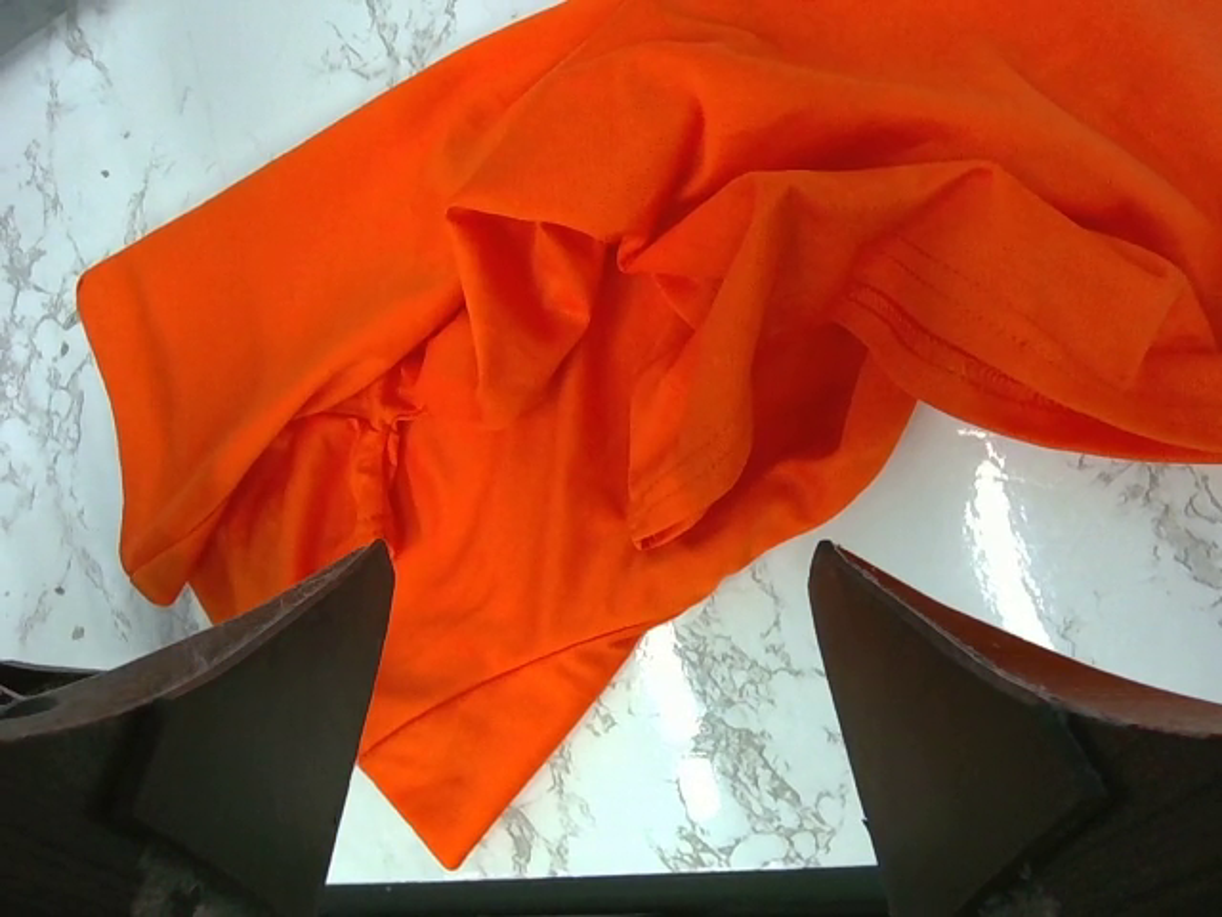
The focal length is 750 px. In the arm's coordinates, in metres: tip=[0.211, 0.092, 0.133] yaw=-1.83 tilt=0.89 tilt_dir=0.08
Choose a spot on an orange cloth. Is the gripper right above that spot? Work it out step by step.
Orange cloth: pixel (600, 306)
Going straight down, the gripper lands at: (710, 515)
Gap right in the picture ≈ -0.042 m
Gap up in the picture ≈ 0.069 m
Picture right, in the arm's axes = (cos(yaw), sin(yaw)) = (cos(-1.83), sin(-1.83)) = (-0.256, -0.967)
Picture up, in the arm's axes = (-sin(yaw), cos(yaw)) = (0.967, -0.256)
Move = gap right · picture right + gap up · picture up = -0.042 · (-0.256, -0.967) + 0.069 · (0.967, -0.256) = (0.077, 0.023) m
Target = tip + move = (0.211, 0.092) + (0.077, 0.023) = (0.288, 0.115) m
Distance to move = √(0.077² + 0.023²) = 0.080 m
Lined up (within 0.02 m)? 0.080 ≥ 0.02, so no
